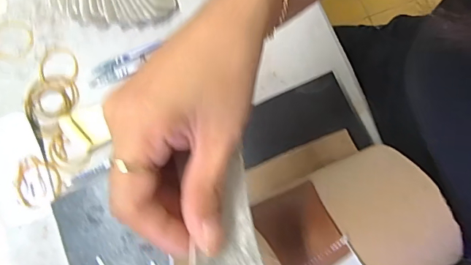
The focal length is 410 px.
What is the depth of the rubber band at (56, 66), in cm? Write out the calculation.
Endpoints: (39, 66), (78, 66)
True size ≈ 4.3 cm
Apparent size = 78 - 39 = 39 px
Distance = focal length * true size / apparent size = 410 * 4.3 / 39 = 45.2 cm
